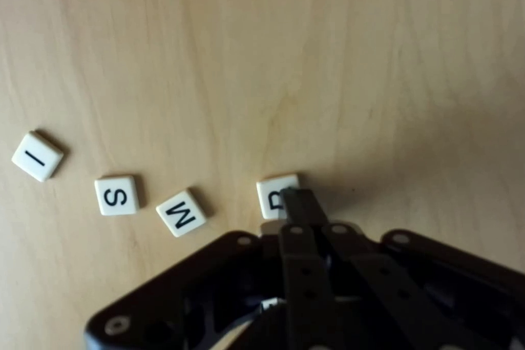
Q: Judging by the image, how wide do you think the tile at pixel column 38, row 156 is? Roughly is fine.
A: 2 centimeters
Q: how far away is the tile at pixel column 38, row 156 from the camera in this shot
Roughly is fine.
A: 17 centimeters
